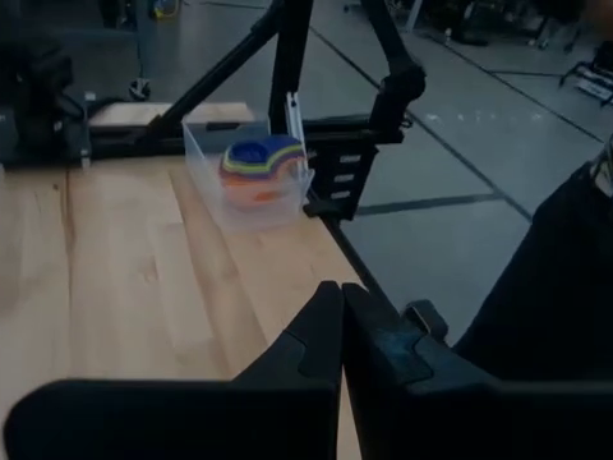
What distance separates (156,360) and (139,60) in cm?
293.5

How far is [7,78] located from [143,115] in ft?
0.783

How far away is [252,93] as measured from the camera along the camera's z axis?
9.047 ft

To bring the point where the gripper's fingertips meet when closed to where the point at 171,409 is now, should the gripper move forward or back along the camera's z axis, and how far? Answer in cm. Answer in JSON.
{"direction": "back", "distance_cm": 7.5}

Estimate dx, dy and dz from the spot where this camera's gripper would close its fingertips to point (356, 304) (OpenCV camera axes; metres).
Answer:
(0.000, -0.004, -0.019)

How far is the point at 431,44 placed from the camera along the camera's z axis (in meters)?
4.856

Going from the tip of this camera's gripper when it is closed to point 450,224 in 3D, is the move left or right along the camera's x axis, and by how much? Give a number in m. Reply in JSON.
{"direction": "right", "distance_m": 0.757}

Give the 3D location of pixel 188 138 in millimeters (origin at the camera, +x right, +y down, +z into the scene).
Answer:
(-176, -136, 621)

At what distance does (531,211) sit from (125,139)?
2.440 m

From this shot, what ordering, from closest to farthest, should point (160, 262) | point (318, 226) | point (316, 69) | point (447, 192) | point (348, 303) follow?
1. point (348, 303)
2. point (160, 262)
3. point (318, 226)
4. point (447, 192)
5. point (316, 69)

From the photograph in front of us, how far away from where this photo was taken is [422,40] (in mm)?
4925

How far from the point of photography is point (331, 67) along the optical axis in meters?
3.638

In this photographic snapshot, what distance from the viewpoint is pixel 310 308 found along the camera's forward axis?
3.46 inches

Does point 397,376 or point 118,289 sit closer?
point 397,376

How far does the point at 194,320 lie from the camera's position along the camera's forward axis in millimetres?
449

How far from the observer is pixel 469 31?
16.389ft

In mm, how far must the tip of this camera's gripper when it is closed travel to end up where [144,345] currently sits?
364

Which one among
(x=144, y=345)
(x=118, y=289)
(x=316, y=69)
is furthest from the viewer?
(x=316, y=69)

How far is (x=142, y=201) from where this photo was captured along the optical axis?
1.896 feet

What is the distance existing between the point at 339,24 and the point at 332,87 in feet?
6.079

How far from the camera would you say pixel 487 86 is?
13.464 ft

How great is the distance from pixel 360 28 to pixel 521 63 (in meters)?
2.036

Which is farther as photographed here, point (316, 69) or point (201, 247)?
point (316, 69)

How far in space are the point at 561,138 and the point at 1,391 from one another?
4.001m

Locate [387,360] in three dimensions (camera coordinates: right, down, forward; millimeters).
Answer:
(13, 21, 67)

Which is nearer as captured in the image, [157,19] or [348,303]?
[348,303]

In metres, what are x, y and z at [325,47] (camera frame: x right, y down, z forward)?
(0.179, -1.755, 3.997)
